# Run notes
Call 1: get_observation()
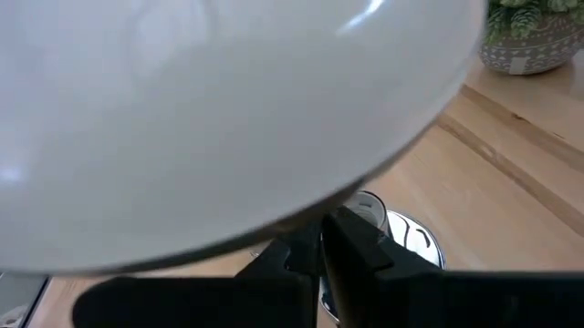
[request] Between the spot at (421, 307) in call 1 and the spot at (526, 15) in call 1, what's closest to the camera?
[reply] spot at (421, 307) in call 1
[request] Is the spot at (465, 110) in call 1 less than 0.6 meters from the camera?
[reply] Yes.
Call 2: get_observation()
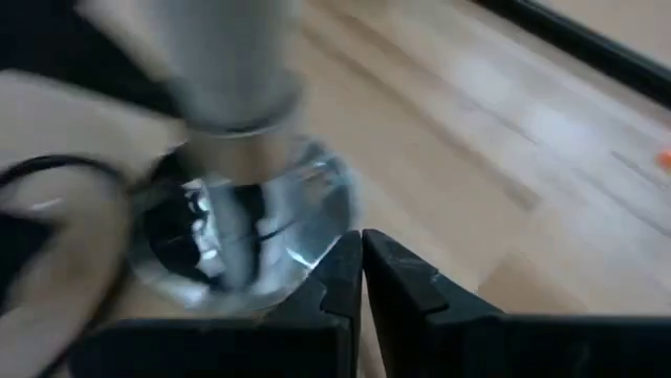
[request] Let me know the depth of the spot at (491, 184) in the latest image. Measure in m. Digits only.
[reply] 0.205
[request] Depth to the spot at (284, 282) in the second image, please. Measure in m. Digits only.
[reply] 0.144
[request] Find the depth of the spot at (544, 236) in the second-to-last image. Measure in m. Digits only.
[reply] 0.204
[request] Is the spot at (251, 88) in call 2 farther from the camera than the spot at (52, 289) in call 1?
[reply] No.
